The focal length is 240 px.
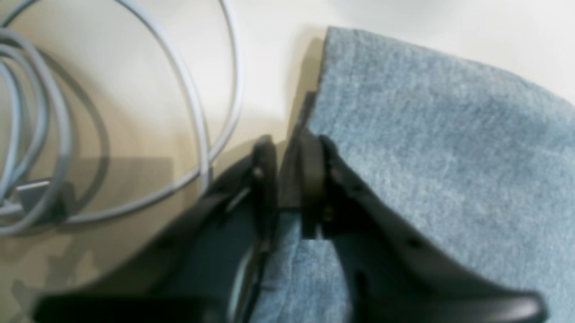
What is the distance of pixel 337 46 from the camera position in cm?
10.8

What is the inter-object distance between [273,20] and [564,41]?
16.1 centimetres

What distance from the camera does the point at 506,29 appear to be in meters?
0.13

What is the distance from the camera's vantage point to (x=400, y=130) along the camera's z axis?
122 mm

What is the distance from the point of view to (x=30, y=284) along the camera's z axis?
10.0 cm

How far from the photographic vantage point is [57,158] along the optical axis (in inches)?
4.00

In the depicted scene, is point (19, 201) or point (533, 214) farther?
point (533, 214)

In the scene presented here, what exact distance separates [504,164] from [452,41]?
0.07 metres

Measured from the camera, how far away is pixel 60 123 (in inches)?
4.01

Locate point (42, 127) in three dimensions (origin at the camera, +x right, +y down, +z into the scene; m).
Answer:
(-0.105, -0.016, 0.101)

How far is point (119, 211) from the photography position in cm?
10.5

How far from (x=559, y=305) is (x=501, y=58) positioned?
14.9 cm

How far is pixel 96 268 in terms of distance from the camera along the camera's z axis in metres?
0.10

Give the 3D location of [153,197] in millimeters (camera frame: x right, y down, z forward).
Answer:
(-61, 15, 106)

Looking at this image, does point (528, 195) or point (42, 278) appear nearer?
point (42, 278)

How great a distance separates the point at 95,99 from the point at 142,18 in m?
0.04
